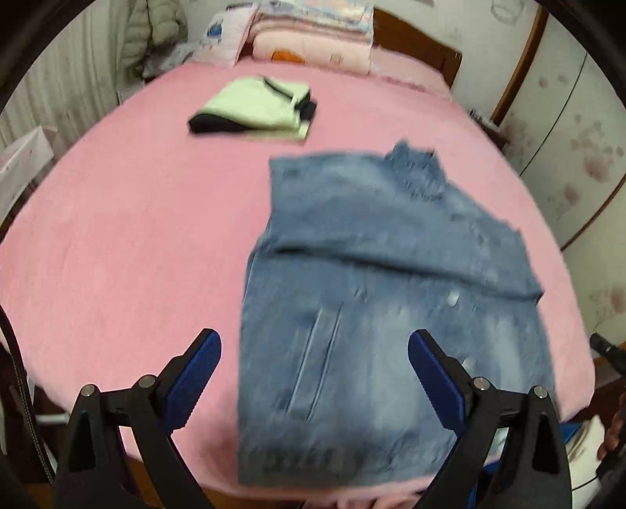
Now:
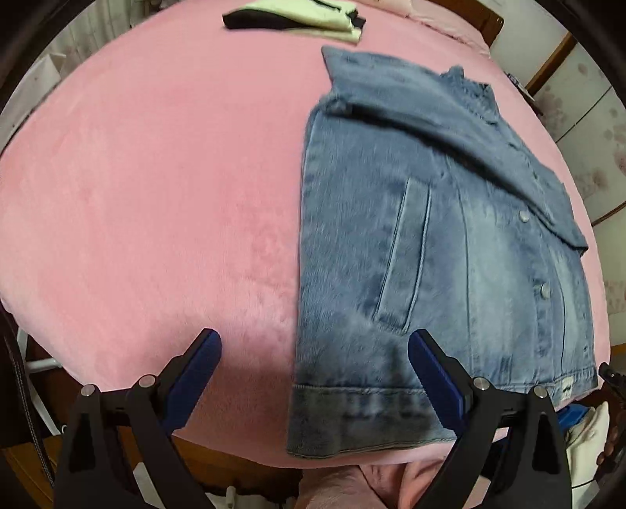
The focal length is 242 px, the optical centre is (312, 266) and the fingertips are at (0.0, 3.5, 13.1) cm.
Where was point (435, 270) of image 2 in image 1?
[337, 376]
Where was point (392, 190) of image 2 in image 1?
[304, 324]
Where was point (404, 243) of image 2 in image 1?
[310, 362]
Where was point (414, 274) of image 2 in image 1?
[317, 383]
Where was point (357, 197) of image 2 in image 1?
[274, 337]
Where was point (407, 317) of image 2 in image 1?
[310, 411]
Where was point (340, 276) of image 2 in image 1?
[262, 391]
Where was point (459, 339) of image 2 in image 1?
[357, 423]
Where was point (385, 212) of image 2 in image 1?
[296, 343]
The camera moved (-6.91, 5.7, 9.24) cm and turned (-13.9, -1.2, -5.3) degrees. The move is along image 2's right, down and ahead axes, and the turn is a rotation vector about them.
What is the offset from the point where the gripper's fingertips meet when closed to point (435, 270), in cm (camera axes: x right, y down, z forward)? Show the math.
In image 1: (337, 376)
Lens distortion: too large to triangulate
Depth ≈ 15.9 cm
Right of the camera ≈ 8.9 cm
Down from the camera ≈ 0.3 cm
Offset = (right, down, depth) − fingertips = (8.9, 0.3, 15.9) − (0.0, 3.5, 13.1) = (8.9, -3.2, 2.8) cm
Would the fingertips close on that exact spot? no
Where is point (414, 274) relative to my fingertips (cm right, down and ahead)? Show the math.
In image 1: (317, 383)
Lens distortion: too large to triangulate
Depth ≈ 15.4 cm
Right of the camera ≈ 6.9 cm
Down from the camera ≈ 0.6 cm
Offset = (right, down, depth) − fingertips = (6.9, 0.6, 15.4) − (0.0, 3.5, 13.1) = (6.9, -2.9, 2.3) cm
Would the fingertips close on that exact spot? no
